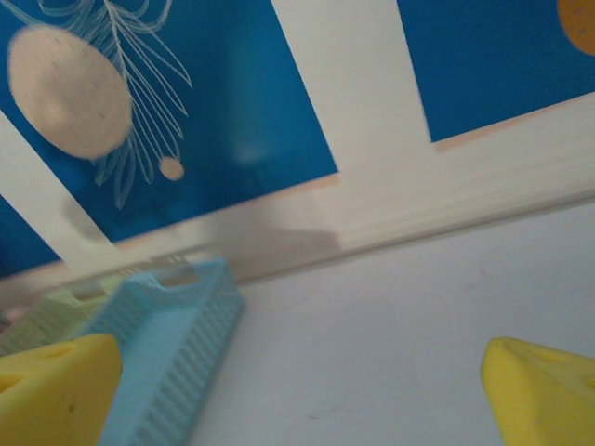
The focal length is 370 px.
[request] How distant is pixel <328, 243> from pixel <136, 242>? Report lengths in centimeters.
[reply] 32.8 cm.
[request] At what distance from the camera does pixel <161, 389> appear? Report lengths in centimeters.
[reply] 37.3 cm.
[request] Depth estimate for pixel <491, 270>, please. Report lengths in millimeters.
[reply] 421 mm.
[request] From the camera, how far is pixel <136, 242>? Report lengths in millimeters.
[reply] 622 mm.
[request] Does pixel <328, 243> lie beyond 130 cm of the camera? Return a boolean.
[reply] False
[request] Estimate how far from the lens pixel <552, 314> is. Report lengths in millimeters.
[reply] 350 mm.
